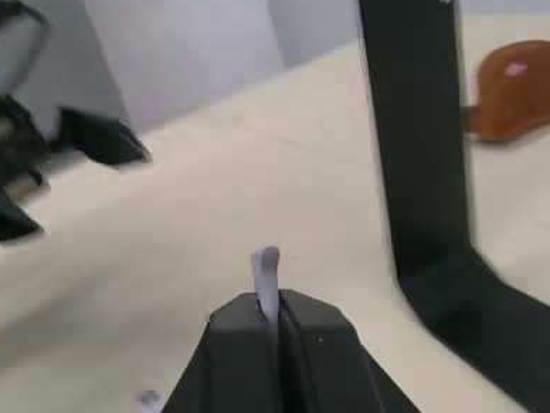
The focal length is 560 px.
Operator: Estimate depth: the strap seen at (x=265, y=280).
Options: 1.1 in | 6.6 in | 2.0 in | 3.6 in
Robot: 3.6 in
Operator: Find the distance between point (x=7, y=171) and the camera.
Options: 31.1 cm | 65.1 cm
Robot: 31.1 cm
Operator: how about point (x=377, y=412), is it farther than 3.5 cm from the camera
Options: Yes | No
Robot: Yes
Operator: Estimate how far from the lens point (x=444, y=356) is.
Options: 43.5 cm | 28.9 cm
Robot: 28.9 cm
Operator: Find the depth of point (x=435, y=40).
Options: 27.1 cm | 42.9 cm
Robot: 27.1 cm
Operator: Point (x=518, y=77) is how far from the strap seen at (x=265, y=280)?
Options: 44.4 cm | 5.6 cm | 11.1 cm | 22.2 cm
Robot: 44.4 cm
